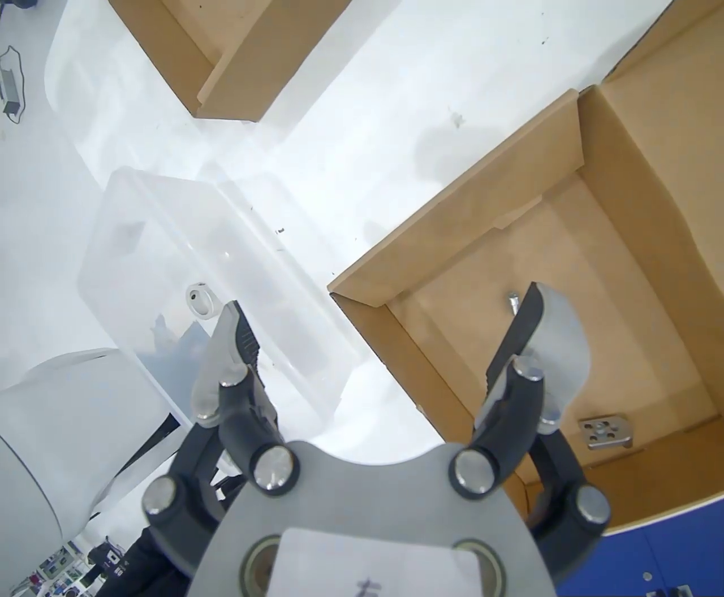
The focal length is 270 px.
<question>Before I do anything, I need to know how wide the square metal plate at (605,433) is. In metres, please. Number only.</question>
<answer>0.028</answer>
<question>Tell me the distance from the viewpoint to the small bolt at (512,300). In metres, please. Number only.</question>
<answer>0.243</answer>
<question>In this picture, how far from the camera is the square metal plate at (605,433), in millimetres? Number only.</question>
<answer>240</answer>
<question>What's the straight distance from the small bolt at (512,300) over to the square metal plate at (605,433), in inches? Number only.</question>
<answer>6.0</answer>
